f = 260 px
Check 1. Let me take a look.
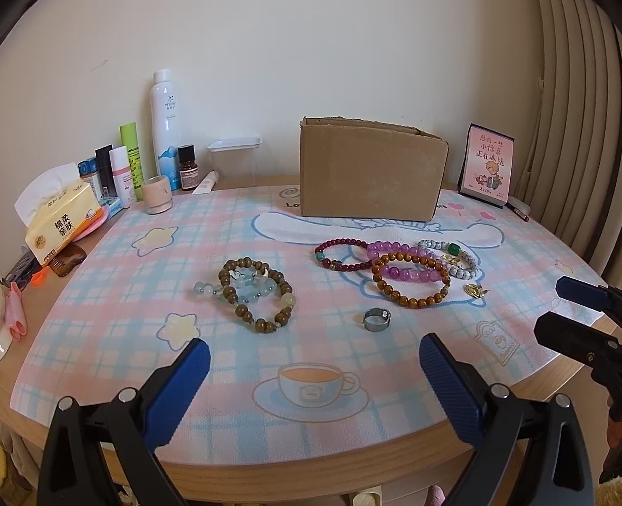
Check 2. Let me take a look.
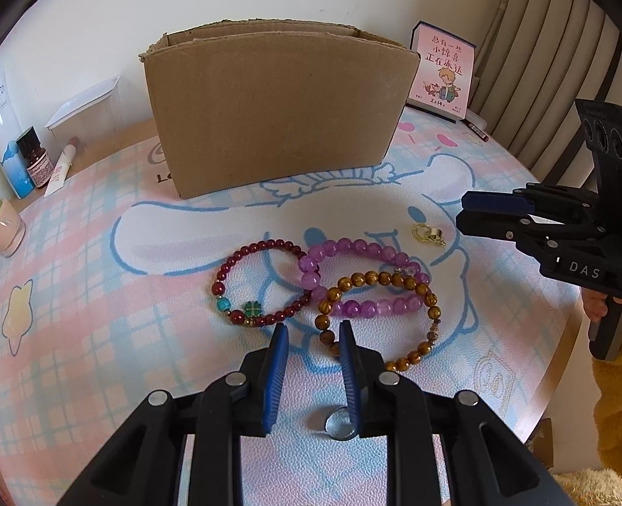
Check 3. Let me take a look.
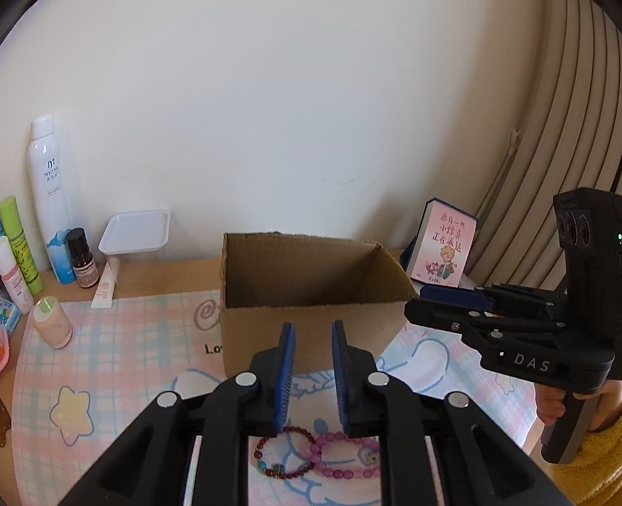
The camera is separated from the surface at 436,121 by 416 millimetres.
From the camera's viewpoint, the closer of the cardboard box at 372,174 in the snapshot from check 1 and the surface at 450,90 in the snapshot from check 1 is the cardboard box at 372,174 in the snapshot from check 1.
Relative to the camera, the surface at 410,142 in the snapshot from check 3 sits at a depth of 425 millimetres.
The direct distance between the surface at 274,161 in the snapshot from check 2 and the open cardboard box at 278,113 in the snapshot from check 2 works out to 41 millimetres.
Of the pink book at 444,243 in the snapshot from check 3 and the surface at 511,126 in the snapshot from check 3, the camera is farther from the surface at 511,126 in the snapshot from check 3.
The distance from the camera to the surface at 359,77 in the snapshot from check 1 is 425 millimetres.
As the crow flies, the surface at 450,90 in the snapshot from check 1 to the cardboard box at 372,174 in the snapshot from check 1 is 409 millimetres.
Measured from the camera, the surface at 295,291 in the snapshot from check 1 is 206 millimetres away.
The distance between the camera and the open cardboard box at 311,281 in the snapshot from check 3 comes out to 302 millimetres.
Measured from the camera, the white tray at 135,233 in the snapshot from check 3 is 269 millimetres away.
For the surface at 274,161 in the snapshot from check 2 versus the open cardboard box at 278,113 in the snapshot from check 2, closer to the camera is the open cardboard box at 278,113 in the snapshot from check 2.
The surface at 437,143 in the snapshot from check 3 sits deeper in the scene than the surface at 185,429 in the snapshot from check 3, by 391 millimetres.
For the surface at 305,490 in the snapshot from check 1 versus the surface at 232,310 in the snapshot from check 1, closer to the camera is the surface at 305,490 in the snapshot from check 1.
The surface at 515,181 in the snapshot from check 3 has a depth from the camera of 472 millimetres.
